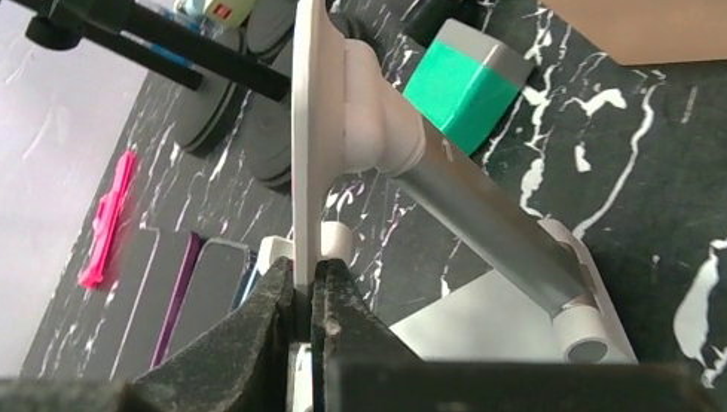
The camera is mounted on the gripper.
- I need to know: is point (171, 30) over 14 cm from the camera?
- yes
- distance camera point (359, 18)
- Maybe 37.4 cm.
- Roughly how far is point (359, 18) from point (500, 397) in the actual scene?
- ~36.1 cm
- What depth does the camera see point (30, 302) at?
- The depth is 82.8 cm.
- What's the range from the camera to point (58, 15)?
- Estimated at 30.5 cm.
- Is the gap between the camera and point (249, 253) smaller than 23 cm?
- no
